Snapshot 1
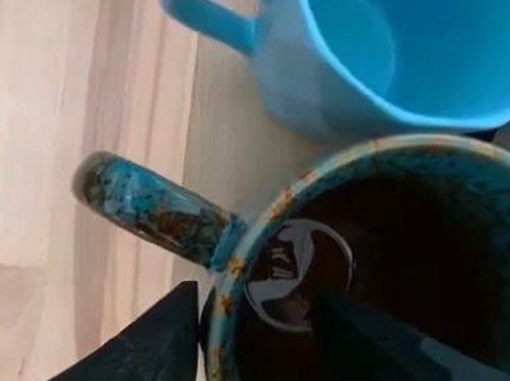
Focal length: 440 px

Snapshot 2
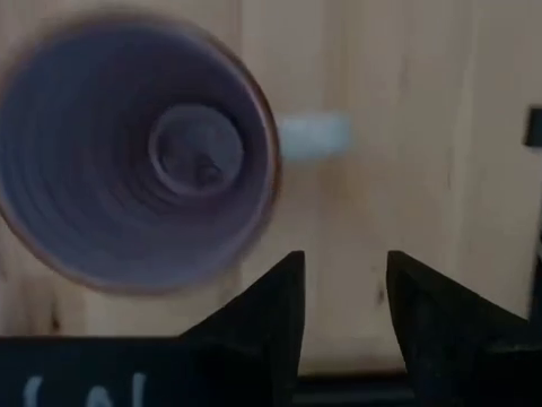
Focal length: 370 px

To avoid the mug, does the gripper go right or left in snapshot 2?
right
